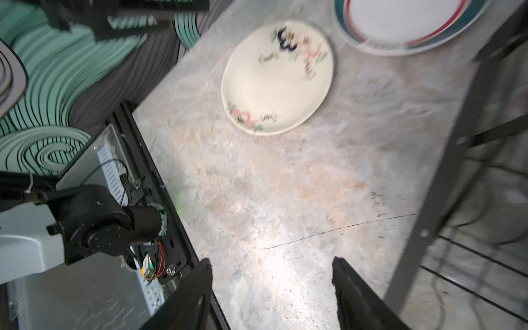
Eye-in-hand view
[request] How far is the cream flowered plate at 279,69 from the end of the gripper fingers, in inches? Don't use digits.
[reply] thirteen inches
